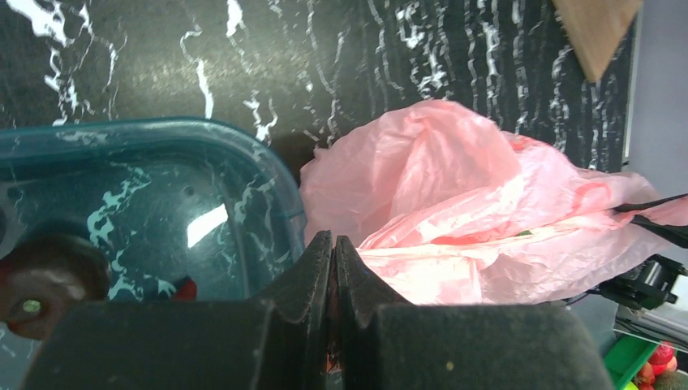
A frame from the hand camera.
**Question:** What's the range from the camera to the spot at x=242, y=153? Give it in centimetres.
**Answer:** 22.3

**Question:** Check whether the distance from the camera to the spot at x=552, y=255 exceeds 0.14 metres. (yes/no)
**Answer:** yes

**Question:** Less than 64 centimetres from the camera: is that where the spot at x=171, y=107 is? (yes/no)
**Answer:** yes

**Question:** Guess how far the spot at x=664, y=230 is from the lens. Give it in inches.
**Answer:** 11.9

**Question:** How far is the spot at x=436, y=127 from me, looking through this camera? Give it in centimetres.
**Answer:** 22.4

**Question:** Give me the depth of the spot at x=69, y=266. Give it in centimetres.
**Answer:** 20.9

